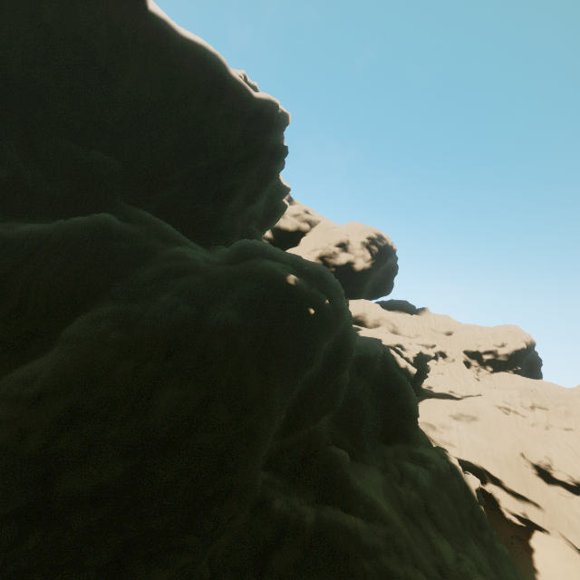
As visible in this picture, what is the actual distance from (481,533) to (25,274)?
3755cm

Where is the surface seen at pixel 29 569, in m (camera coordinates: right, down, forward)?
(-9.86, 10.58, 10.98)

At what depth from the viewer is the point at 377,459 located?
82.3 ft

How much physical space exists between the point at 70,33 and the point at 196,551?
107 feet

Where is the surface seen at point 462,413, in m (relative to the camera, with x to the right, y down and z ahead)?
(29.71, 21.29, 49.91)

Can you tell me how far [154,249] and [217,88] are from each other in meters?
17.4

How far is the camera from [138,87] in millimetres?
24859

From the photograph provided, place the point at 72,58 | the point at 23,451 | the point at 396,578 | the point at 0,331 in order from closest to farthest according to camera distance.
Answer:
the point at 23,451
the point at 396,578
the point at 0,331
the point at 72,58

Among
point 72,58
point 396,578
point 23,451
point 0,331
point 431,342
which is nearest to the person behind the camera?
point 23,451

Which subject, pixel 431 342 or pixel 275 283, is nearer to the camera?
pixel 275 283

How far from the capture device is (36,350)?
15797 millimetres

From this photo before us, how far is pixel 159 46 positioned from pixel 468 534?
46232 mm

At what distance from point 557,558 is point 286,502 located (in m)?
39.2

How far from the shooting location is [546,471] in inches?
1560

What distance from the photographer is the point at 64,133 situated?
2166cm

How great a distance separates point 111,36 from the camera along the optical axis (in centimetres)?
2241

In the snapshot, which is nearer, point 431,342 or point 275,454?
point 275,454

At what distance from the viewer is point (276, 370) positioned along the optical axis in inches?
552

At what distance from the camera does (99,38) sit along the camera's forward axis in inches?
870

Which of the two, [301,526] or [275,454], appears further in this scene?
[275,454]

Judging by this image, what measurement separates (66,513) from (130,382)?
5.07 m

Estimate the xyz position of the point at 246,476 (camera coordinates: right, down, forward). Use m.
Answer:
(-1.96, 8.46, 13.18)

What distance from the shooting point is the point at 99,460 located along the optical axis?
36.2ft
